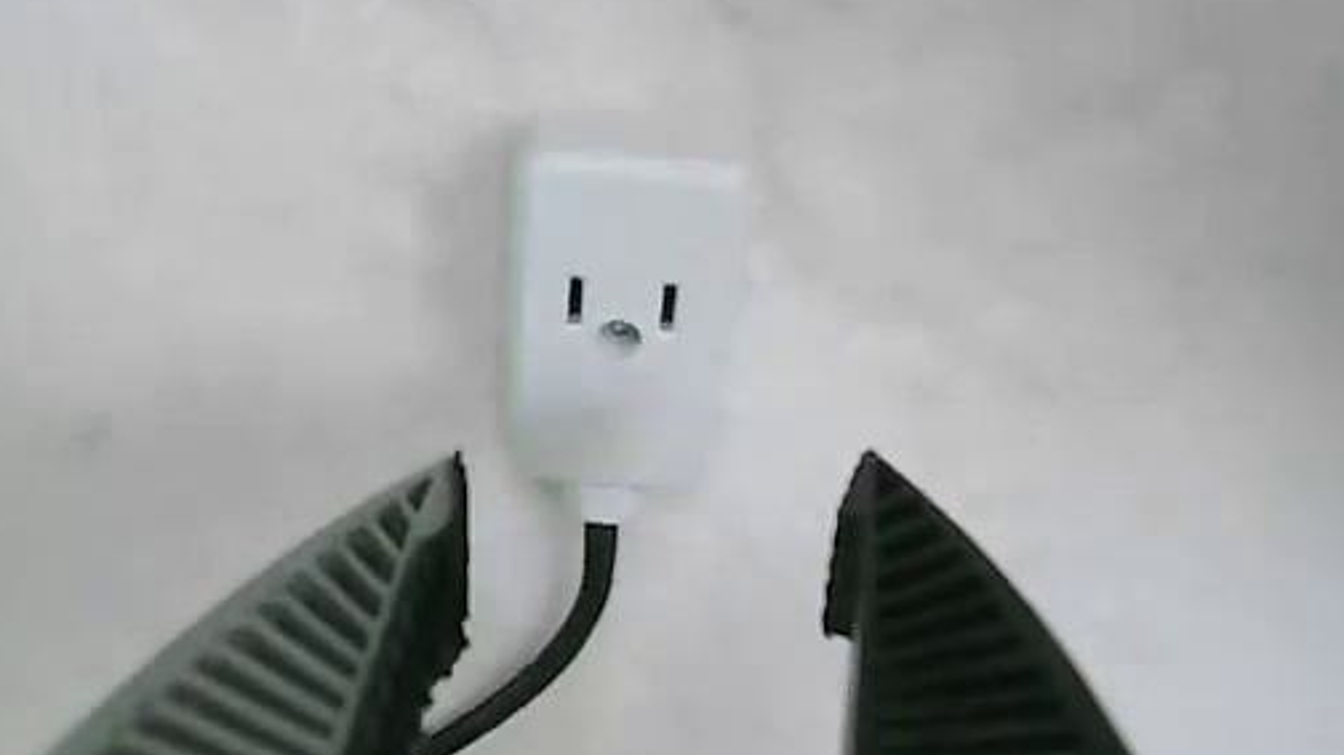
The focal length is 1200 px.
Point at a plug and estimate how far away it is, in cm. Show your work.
Pixel: (630, 241)
Endpoints: (507, 323), (730, 344)
Size in the image = sqrt((730 - 507)^2 + (344 - 323)^2) = 224 px
Real size ≈ 3.0 cm
Depth = focal length * real size / size in the image = 1200 * 3.0 / 224 = 16.1 cm
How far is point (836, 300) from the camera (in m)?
0.17
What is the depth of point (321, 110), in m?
0.17
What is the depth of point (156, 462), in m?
0.18
